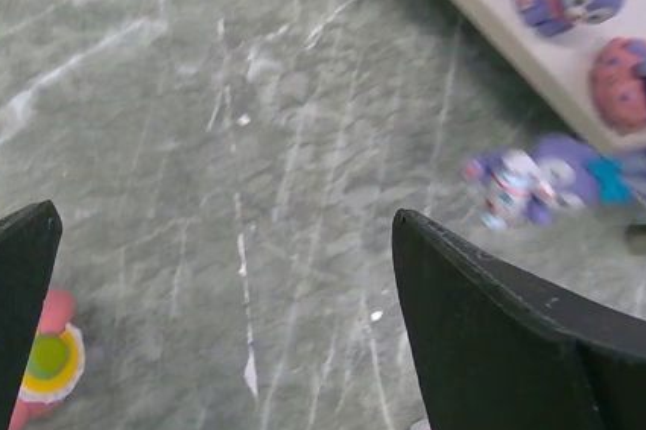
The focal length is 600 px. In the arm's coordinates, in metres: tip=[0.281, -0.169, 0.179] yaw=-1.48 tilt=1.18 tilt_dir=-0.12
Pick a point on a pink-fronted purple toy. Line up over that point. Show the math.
Pink-fronted purple toy: pixel (640, 84)
Where the gripper would land: (86, 255)
Offset right in the picture ~ 0.299 m
Offset up in the picture ~ 0.108 m
Picture right, in the arm's axes = (cos(yaw), sin(yaw)) = (cos(-1.48), sin(-1.48)) = (0.091, -0.996)
Picture up, in the arm's axes = (-sin(yaw), cos(yaw)) = (0.996, 0.091)
Move = offset right * picture right + offset up * picture up = 0.299 * (0.091, -0.996) + 0.108 * (0.996, 0.091) = (0.135, -0.288) m
Target = tip + move = (0.281, -0.169) + (0.135, -0.288) = (0.416, -0.457) m
Distance to move = sqrt(0.135**2 + (-0.288)**2) = 0.318 m
Lined up to begin with (within 0.02 m)? 0.318 >= 0.02, so no
